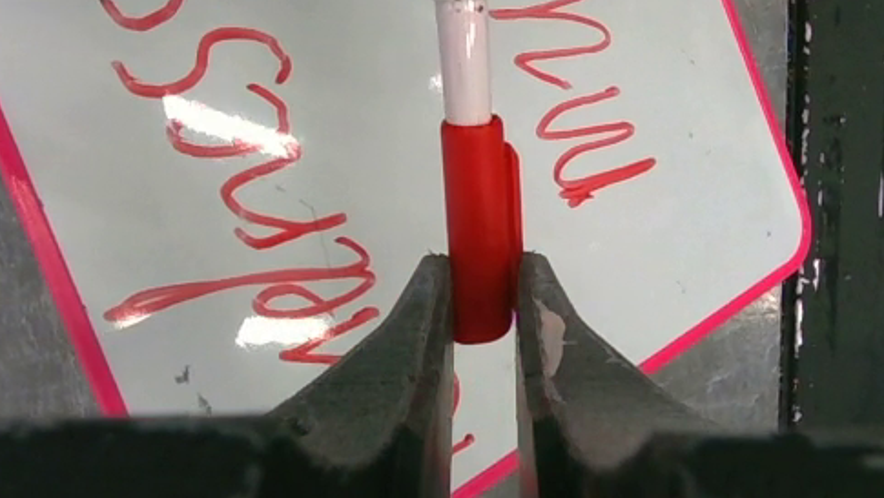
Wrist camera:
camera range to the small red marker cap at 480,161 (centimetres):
13.4
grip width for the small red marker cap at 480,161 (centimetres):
1.3
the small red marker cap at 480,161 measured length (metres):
0.039
